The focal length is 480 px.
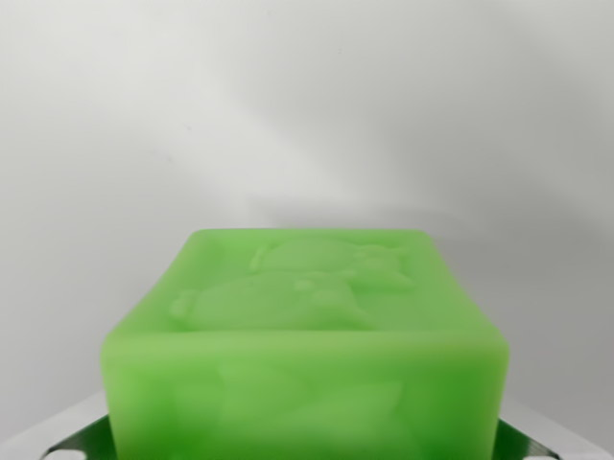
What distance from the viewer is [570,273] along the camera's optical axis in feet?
0.508

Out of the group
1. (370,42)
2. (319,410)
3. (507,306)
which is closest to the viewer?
(319,410)

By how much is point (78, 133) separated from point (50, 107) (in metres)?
0.010

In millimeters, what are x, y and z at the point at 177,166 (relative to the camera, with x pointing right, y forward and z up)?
(-41, 145, 19)

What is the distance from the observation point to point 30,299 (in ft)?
0.512

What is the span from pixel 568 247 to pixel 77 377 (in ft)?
0.541

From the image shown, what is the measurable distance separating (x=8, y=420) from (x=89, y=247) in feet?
0.237

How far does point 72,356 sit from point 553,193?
162 mm

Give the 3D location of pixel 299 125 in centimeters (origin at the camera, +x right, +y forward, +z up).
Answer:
(-0.4, 14.1, 3.1)

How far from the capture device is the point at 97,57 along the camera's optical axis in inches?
5.35

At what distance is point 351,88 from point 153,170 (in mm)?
63

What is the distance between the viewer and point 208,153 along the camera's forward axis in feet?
0.471

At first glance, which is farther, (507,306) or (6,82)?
(507,306)

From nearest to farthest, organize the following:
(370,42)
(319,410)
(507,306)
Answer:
(319,410) → (370,42) → (507,306)

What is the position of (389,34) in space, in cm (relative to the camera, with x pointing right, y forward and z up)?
(2.1, 13.5, 5.5)

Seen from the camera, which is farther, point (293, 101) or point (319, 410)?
point (293, 101)

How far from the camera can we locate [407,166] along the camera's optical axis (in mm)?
145

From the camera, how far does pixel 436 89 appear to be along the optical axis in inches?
5.46

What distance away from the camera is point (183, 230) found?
5.91 inches

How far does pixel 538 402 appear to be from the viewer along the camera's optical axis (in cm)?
16.8

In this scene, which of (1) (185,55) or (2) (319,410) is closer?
(2) (319,410)

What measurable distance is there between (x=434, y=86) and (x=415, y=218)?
0.039m

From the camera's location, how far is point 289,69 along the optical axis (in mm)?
137
